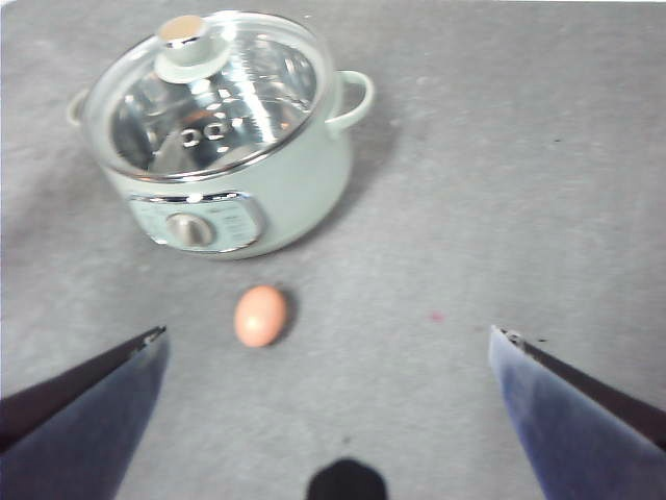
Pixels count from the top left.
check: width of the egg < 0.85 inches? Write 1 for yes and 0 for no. 0
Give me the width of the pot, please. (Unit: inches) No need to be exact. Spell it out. Nine inches
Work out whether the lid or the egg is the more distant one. The lid
